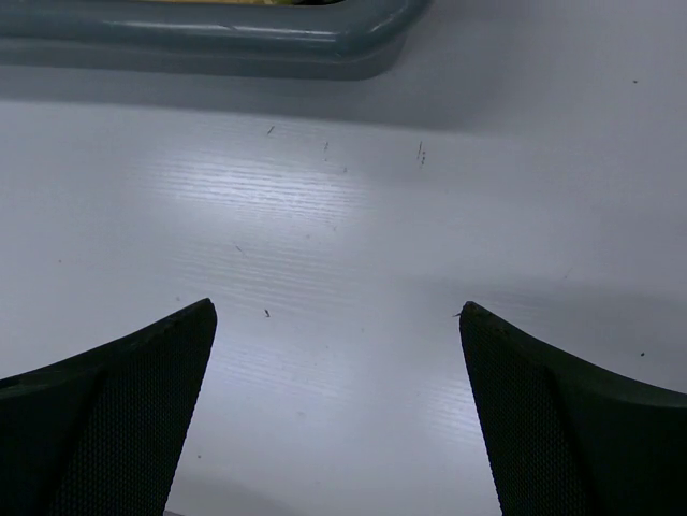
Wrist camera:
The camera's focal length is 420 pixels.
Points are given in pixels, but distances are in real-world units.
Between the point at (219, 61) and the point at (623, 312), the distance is thirty-five centimetres.
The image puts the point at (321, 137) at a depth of thirty-two centimetres.
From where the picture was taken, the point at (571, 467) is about seven centimetres away.
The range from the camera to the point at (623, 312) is twenty-nine centimetres.
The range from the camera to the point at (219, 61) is thirty-three centimetres.
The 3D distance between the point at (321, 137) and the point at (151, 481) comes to twenty-six centimetres.
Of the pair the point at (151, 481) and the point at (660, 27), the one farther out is the point at (660, 27).
